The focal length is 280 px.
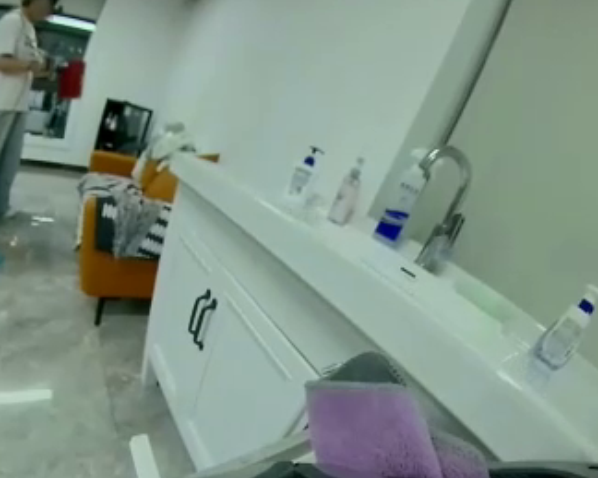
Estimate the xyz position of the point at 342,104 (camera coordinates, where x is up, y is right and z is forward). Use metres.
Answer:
(0.489, 0.152, 1.018)

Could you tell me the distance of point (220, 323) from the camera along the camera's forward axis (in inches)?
18.66

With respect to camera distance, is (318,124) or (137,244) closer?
(137,244)

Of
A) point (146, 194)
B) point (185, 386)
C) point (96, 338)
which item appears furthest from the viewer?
point (146, 194)

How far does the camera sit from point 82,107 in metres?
3.063

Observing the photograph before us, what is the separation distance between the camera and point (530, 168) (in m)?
0.689

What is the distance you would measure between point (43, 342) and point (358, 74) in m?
1.519

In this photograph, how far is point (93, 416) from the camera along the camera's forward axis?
0.623 meters

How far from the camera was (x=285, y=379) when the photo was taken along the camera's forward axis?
334 millimetres

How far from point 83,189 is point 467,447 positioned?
221.0 centimetres

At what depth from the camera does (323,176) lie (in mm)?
1013

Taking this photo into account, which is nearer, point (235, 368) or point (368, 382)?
point (368, 382)

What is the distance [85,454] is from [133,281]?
26.70 inches

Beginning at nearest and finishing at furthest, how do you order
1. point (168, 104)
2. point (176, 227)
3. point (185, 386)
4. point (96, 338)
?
1. point (185, 386)
2. point (176, 227)
3. point (96, 338)
4. point (168, 104)

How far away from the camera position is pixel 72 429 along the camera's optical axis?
1.803 feet

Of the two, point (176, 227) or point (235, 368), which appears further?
point (176, 227)

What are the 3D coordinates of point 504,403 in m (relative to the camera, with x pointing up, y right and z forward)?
(-0.097, 0.138, 0.136)

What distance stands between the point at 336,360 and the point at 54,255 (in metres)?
1.834

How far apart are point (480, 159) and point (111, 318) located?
1544 mm

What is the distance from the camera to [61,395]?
0.633 metres

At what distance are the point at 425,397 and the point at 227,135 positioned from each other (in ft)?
5.524

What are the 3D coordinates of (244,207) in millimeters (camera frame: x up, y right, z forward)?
(45, -75, 399)

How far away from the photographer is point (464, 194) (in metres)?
0.590
